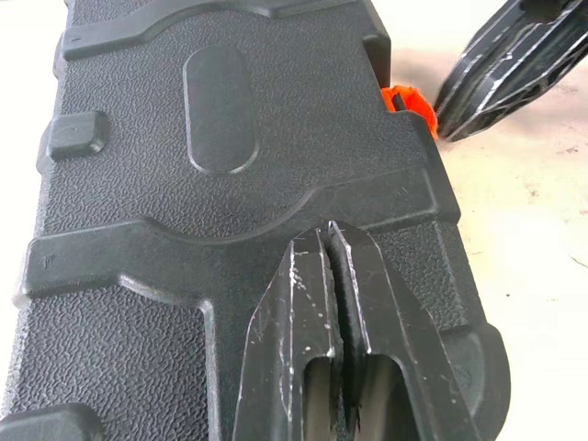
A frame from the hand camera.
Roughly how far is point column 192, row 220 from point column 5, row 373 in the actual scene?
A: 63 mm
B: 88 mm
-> B
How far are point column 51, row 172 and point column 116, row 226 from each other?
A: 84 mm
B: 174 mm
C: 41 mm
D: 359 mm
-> C
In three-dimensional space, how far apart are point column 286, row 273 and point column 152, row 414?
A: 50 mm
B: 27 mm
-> A
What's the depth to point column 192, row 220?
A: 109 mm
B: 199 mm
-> A
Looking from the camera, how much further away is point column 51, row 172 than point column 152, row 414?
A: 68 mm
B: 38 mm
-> B
